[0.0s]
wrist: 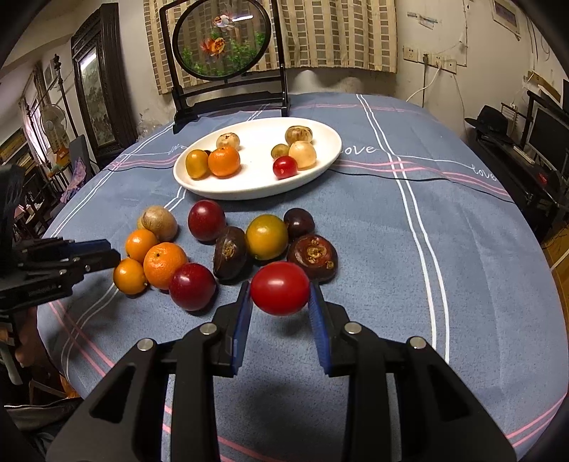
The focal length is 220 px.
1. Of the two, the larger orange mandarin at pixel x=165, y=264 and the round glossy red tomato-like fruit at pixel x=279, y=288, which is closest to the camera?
round glossy red tomato-like fruit
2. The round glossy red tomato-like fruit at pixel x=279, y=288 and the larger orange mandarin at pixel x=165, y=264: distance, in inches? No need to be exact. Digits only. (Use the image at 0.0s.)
5
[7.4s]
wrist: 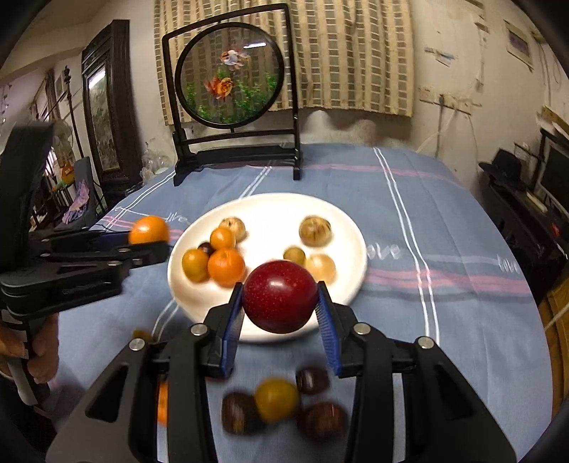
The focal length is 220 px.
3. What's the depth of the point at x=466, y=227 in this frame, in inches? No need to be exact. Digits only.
11
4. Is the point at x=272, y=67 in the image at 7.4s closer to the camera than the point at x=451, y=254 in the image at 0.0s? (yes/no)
No.
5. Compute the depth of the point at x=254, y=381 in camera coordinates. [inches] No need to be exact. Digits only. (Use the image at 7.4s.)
7
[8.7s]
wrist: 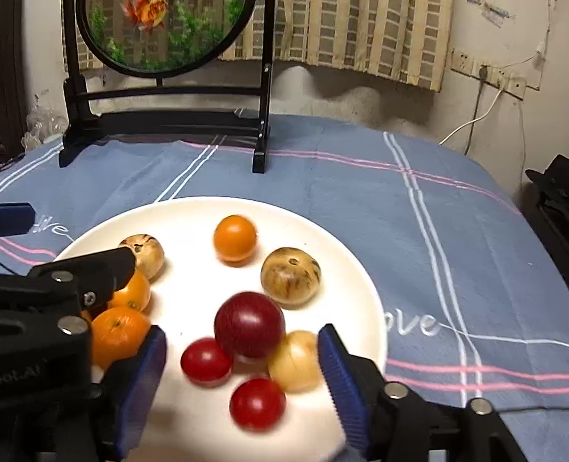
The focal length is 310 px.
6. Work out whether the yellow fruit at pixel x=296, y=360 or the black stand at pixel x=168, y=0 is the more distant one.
black stand
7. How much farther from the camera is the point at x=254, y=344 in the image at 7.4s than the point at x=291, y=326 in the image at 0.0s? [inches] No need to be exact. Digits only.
2
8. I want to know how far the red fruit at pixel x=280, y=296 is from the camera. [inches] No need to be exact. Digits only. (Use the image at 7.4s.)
4
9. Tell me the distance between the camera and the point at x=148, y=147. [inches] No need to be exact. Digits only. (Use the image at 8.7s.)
18
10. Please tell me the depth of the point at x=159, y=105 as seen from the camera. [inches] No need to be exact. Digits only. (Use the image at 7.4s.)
45
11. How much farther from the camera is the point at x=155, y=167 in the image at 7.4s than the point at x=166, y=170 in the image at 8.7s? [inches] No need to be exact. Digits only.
37
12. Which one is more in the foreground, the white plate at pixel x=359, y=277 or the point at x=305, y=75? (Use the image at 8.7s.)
white plate at pixel x=359, y=277
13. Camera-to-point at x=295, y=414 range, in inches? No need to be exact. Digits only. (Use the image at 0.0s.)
4
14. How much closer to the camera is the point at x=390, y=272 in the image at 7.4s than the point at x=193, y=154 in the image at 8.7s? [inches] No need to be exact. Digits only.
8
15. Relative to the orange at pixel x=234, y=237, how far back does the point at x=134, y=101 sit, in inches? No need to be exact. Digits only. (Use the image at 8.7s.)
33
